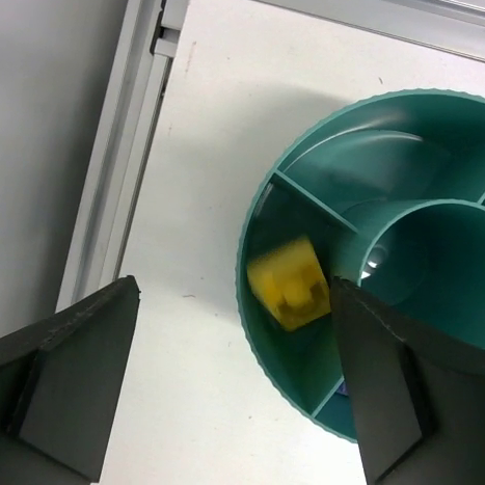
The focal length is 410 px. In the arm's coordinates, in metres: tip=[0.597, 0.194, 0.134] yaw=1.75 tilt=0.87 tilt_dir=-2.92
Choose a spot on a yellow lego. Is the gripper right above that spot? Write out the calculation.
Yellow lego: pixel (287, 281)
Going straight down, the gripper lands at: (236, 281)
Gap right in the image ≈ 0.022 m
Gap up in the image ≈ -0.002 m
Image right, in the arm's axes = (cos(yaw), sin(yaw)) = (cos(1.75), sin(1.75)) = (-0.178, 0.984)
Image up, in the arm's axes = (-sin(yaw), cos(yaw)) = (-0.984, -0.178)
Move = gap right · image right + gap up · image up = 0.022 · (-0.178, 0.984) + (-0.002) · (-0.984, -0.178) = (-0.002, 0.022) m
Target = tip + move = (0.597, 0.194) + (-0.002, 0.022) = (0.595, 0.216) m
Length of the move = √((-0.002)² + 0.022²) = 0.022 m
Lined up (within 0.02 m)? 0.022 ≥ 0.02, so no
